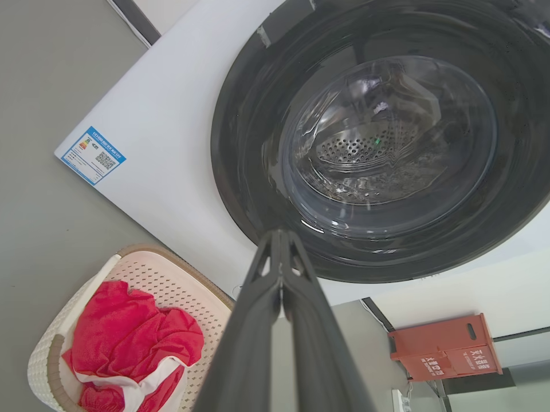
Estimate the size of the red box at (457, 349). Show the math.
Actual size ≈ 44.5 cm
Opposite edges: (400, 361), (492, 343)
Size in pixels = √((492 − 400)² + (361 − 343)²) = 94 px
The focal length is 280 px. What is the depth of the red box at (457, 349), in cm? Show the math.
Distance = focal length × actual size ÷ size in pixels = 280 × 44.5 ÷ 94 = 132.6 cm
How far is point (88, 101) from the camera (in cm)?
58.6
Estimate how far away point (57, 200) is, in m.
0.476
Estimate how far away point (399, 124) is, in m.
0.422
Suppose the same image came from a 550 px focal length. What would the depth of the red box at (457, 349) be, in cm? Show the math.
Distance = focal length × actual size ÷ size in pixels = 550 × 44.5 ÷ 94 = 260.4 cm
